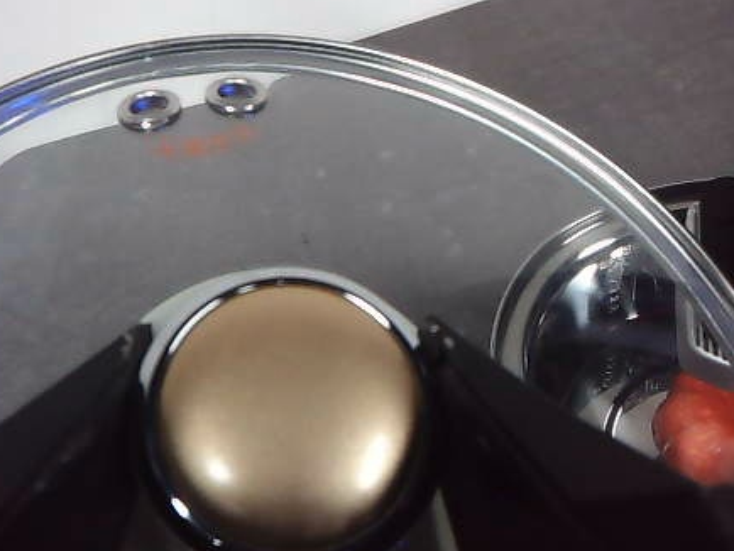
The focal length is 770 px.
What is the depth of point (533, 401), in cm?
9.9
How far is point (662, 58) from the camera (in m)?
0.724
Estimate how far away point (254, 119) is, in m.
0.271
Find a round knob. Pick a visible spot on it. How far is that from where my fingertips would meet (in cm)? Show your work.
Where the fingertips would meet: pixel (286, 345), depth ≈ 13.3 cm
Round knob: pixel (286, 425), depth ≈ 10.2 cm
Forward = object depth − fingertip depth = 10.2 − 13.3 = -3.1 cm
Right of the fingertips ≈ 0.0 cm
Down from the fingertips ≈ 0.4 cm
Straight-line distance = √(forward² + right² + down²) = √((-3.1)² + 0.0² + 0.4²) = 3.1 cm
